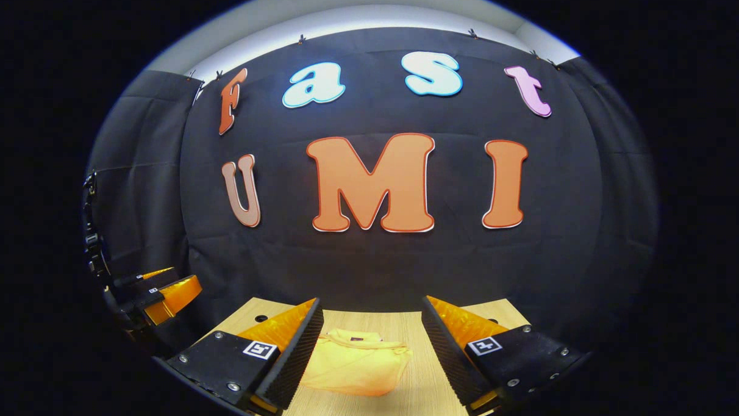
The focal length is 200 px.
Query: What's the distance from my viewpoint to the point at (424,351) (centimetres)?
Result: Close to 41.6cm.
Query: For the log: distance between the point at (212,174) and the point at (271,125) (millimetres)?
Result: I'd say 368mm.
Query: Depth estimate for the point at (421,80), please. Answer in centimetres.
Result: About 46.0cm.
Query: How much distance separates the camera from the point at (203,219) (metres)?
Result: That's 0.645m.
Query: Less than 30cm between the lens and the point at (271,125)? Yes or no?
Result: No.
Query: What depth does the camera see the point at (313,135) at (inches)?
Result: 21.1in or so.
